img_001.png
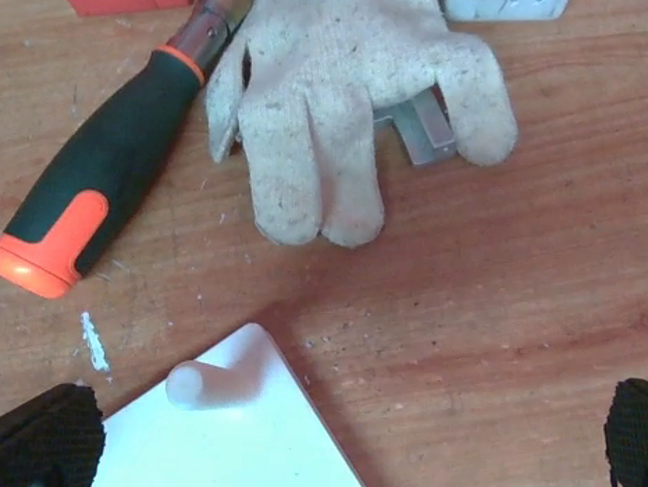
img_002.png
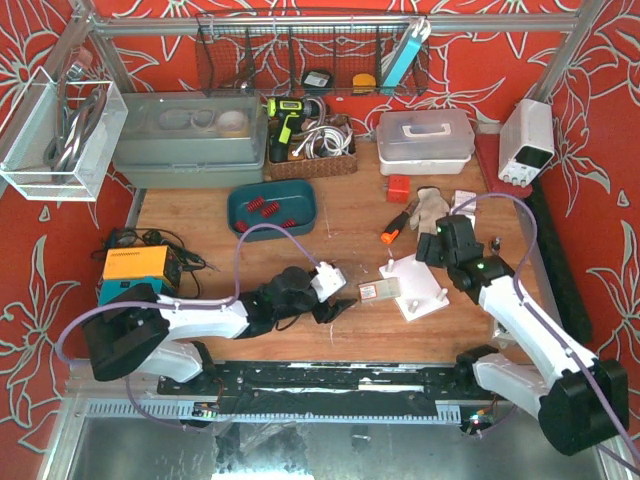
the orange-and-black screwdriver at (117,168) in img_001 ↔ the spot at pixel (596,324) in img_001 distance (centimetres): 20.5
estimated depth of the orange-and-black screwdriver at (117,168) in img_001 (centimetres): 22.2
